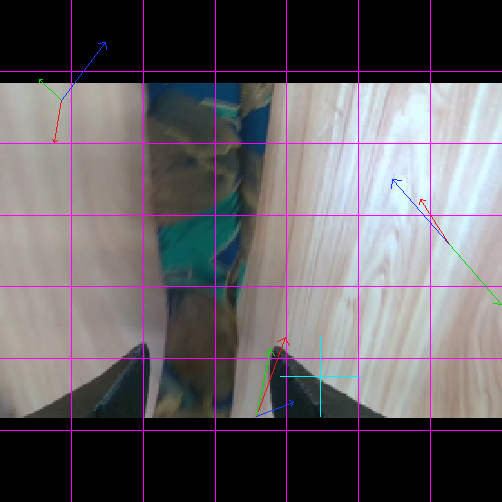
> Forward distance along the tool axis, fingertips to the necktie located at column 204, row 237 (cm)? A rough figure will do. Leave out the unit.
2
